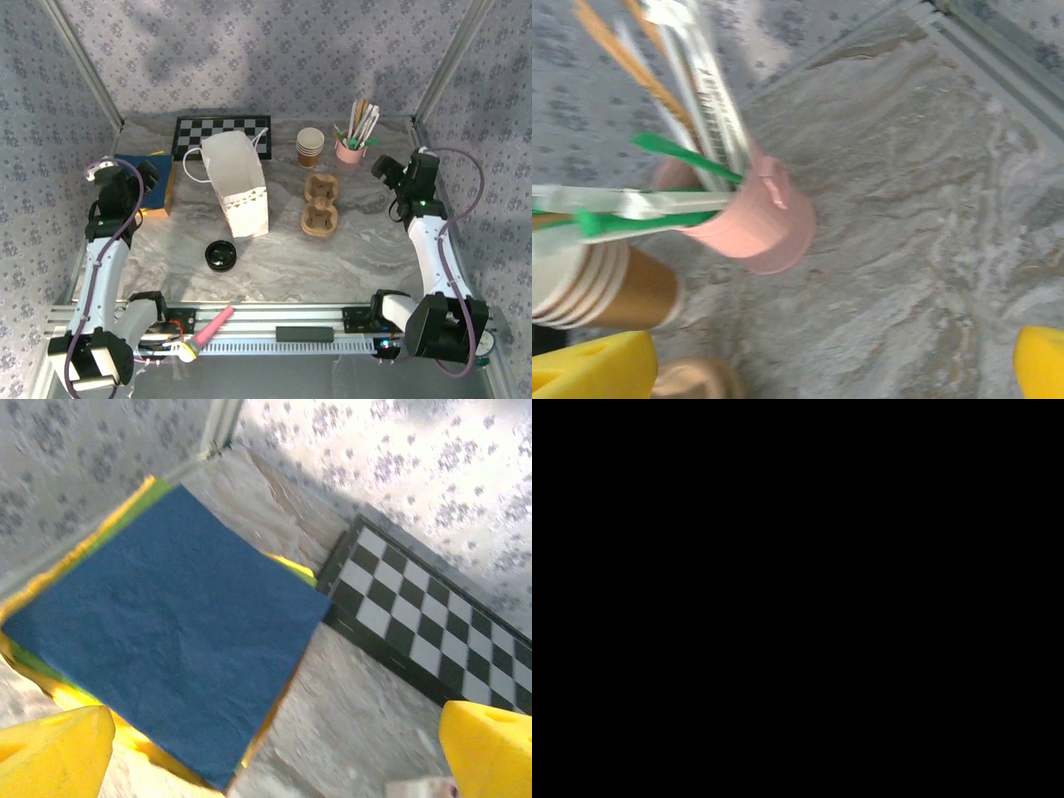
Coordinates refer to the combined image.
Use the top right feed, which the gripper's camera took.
the pink holder at pixel column 751, row 227 left-right relation to gripper: left
the pink holder at pixel column 751, row 227 ahead of fingertips along the tool axis: 17.8 cm
